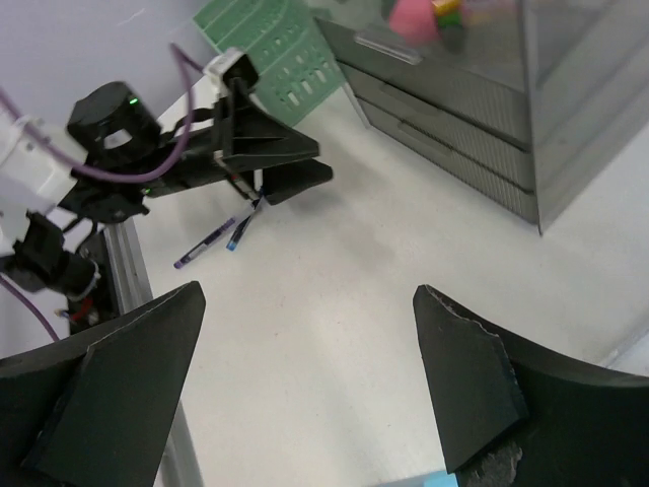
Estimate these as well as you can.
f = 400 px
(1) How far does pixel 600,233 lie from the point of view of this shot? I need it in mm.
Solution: ~318 millimetres.
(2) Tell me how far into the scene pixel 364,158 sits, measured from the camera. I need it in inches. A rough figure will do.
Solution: ~19 inches.
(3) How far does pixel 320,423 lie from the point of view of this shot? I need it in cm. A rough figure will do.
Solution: ~35 centimetres.
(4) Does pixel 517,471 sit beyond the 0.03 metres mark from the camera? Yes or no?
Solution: Yes.
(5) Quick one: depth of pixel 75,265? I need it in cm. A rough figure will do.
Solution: ~57 centimetres.
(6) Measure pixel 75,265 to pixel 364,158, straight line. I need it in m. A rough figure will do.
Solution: ~0.44 metres.
